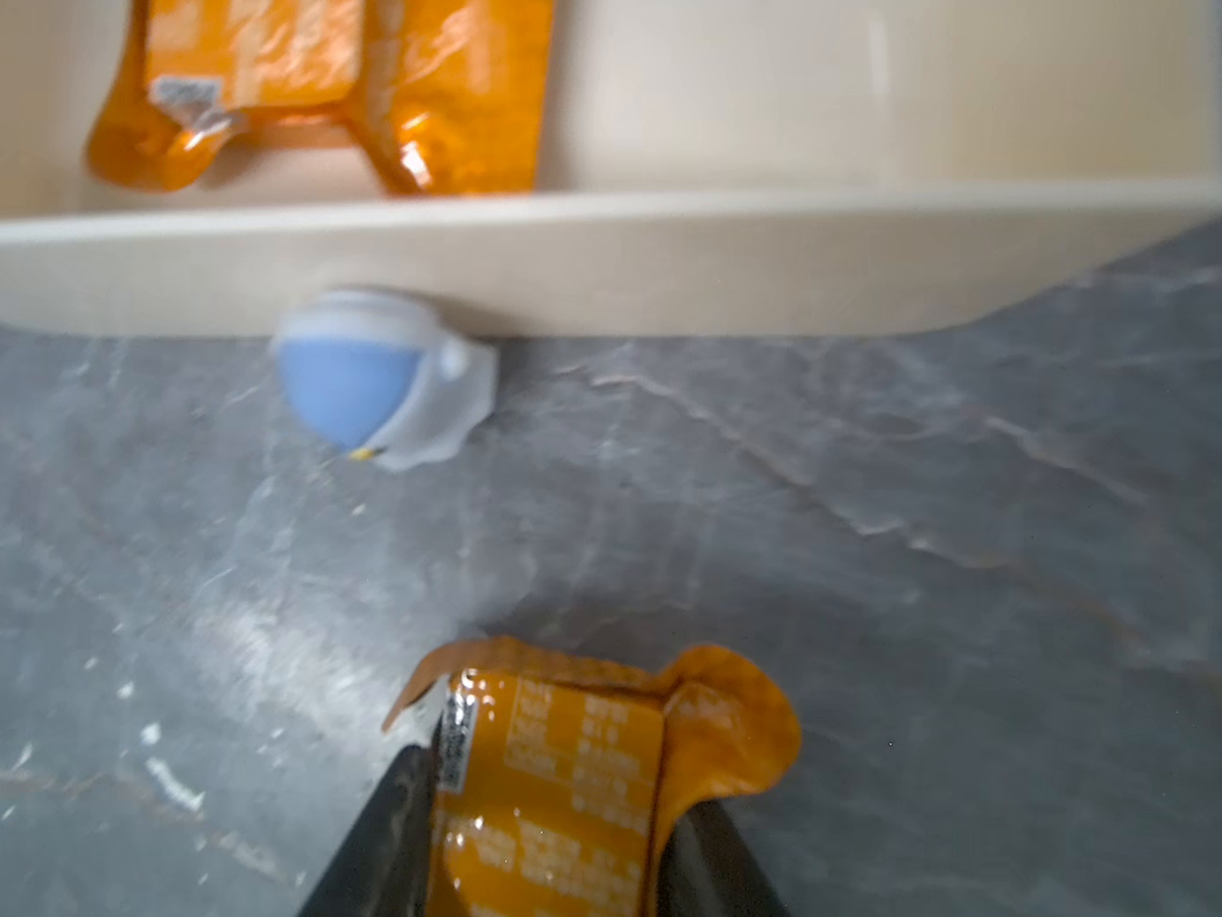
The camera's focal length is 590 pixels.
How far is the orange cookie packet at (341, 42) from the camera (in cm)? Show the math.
Actual size ≈ 7.5 cm
Edges: (126, 40), (548, 45)
Apparent size = √((548 - 126)² + (45 - 40)²) = 422 px
Depth = focal length · actual size / apparent size = 590 · 7.5 / 422 = 10.5 cm
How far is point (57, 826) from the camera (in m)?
0.118
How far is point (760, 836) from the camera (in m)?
0.095
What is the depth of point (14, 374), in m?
0.130
